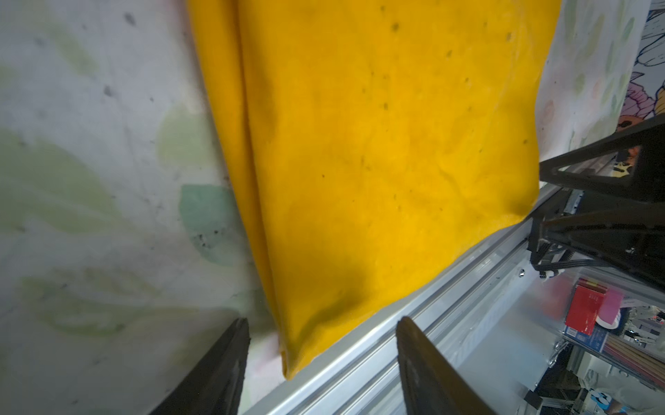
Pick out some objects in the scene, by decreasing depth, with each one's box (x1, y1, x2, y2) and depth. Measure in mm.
- red box: [565, 285, 604, 335], 524 mm
- yellow cloth: [188, 0, 559, 378], 92 mm

